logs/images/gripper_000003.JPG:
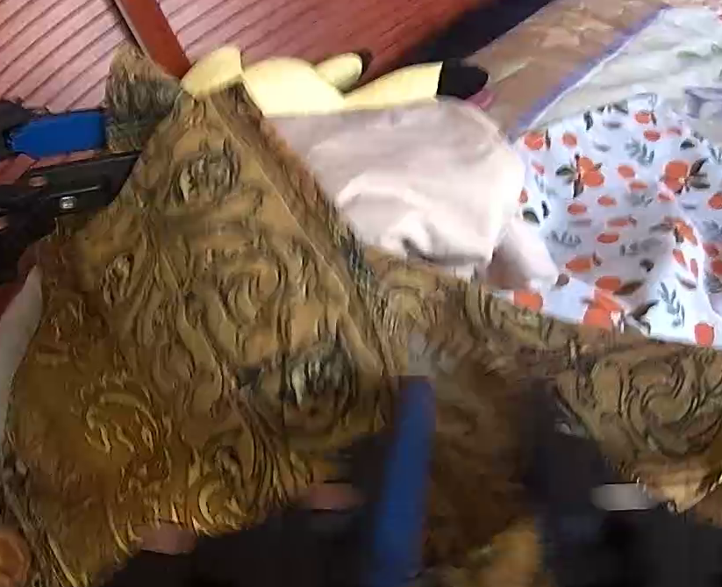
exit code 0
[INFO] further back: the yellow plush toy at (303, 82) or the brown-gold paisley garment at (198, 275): the yellow plush toy
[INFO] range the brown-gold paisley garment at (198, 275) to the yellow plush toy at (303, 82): 39.9cm
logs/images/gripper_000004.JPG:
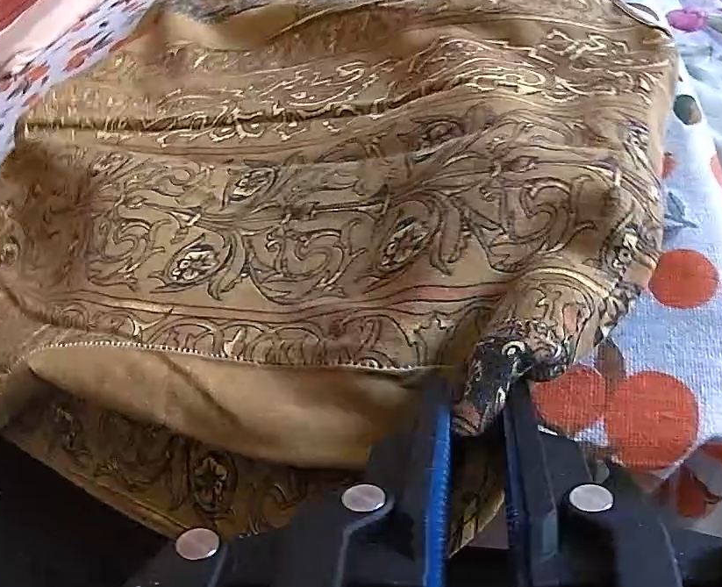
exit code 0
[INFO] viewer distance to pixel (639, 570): 5.7cm
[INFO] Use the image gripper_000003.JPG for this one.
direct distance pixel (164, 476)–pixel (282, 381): 5.0cm
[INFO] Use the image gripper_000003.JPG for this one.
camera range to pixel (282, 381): 13.2cm
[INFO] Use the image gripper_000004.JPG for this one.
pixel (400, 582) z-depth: 6.6cm
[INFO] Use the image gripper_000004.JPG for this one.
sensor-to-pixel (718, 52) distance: 59.3cm
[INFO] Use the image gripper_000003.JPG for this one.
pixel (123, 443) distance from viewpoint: 15.1cm
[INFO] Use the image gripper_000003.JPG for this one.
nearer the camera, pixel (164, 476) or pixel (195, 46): pixel (164, 476)
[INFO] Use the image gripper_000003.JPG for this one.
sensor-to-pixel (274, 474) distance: 13.4cm
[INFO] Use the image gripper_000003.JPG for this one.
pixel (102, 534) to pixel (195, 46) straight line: 59.0cm
